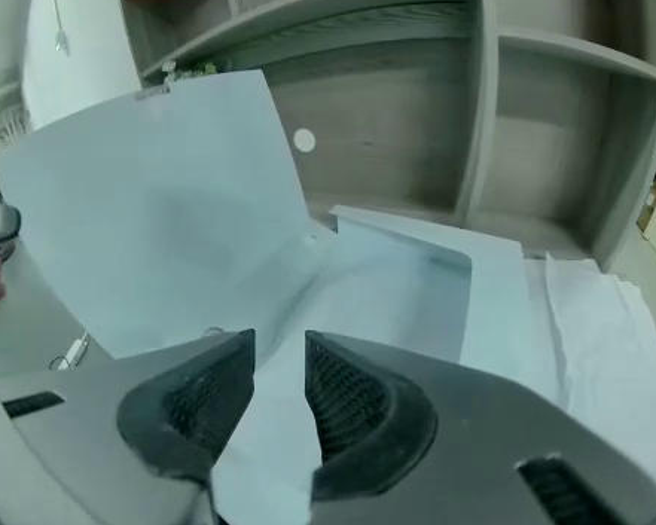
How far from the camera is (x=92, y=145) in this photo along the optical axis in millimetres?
105

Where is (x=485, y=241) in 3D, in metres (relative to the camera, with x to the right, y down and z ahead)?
(0.176, -0.018, 0.233)

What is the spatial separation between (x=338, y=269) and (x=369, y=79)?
1.036 feet

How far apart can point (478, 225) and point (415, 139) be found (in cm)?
17.9

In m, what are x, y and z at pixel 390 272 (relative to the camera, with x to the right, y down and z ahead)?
(0.078, 0.014, 0.285)

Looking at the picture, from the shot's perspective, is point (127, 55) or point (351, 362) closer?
point (351, 362)

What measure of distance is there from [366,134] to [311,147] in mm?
119

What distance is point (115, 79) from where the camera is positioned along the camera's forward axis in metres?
0.409

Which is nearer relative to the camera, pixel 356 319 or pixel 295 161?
pixel 356 319

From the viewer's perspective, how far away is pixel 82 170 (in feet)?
0.341

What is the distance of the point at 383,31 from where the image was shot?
9.23 inches

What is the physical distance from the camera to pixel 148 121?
0.136 metres

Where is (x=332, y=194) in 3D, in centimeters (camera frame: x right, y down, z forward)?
(1.2, -14.8, 47.4)

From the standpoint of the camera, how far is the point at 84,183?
0.354 ft

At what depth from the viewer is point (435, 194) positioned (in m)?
0.404

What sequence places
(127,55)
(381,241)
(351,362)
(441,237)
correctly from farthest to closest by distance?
(127,55), (381,241), (441,237), (351,362)

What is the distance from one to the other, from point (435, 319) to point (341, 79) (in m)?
0.388

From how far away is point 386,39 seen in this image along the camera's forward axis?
24.3 centimetres

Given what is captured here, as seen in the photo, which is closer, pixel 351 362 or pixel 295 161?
pixel 351 362

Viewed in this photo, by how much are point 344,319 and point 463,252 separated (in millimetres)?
145

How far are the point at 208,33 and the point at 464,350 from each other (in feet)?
1.606

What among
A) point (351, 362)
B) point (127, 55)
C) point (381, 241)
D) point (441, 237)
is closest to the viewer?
point (351, 362)

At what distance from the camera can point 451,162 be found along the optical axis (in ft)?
1.164
